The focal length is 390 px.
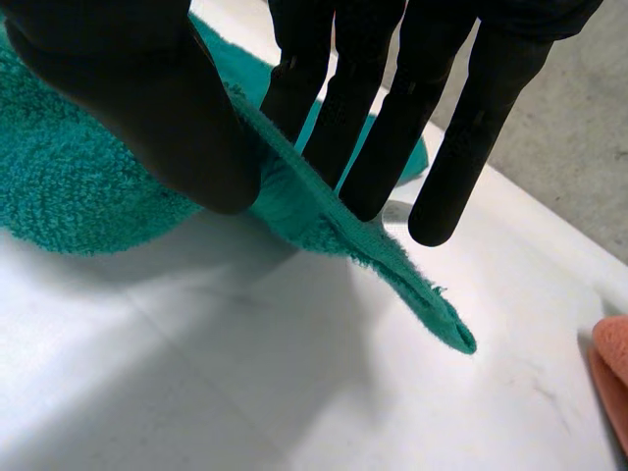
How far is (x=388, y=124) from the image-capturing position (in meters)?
0.132

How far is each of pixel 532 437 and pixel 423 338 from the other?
77 millimetres

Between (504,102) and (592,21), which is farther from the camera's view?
(592,21)

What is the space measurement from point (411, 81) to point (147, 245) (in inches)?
5.28

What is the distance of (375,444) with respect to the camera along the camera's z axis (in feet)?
0.545

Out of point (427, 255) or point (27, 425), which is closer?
point (27, 425)

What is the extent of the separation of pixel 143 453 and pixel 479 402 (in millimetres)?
170

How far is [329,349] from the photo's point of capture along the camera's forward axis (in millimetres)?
189

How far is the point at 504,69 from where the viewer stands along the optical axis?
10.2 centimetres

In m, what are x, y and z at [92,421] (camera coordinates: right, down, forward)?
(-0.073, 0.064, 0.129)

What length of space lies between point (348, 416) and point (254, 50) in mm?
434

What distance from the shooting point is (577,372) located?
0.271 m

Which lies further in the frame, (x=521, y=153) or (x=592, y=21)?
(x=521, y=153)

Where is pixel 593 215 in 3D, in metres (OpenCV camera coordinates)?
(0.381, -0.023, 0.517)

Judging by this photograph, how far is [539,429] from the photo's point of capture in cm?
21.6

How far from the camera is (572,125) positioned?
1.606 feet

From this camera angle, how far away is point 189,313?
16.7 centimetres
